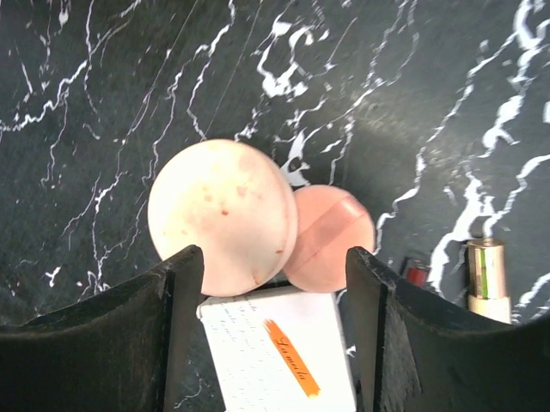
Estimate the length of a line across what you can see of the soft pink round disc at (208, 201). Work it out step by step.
Real size ≈ 8.5 cm
Edges: (166, 166), (282, 265)
Size in the image = √((282 − 166)² + (265 − 166)²) = 153 px
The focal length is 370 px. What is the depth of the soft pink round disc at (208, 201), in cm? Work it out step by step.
Distance from the camera = focal length × real size / size in the image = 370 × 8.5 / 153 = 20.6 cm
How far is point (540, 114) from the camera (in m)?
0.19
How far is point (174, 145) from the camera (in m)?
0.22
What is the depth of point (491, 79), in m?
0.19
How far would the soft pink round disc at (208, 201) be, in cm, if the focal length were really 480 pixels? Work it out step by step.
Distance from the camera = focal length × real size / size in the image = 480 × 8.5 / 153 = 26.7 cm
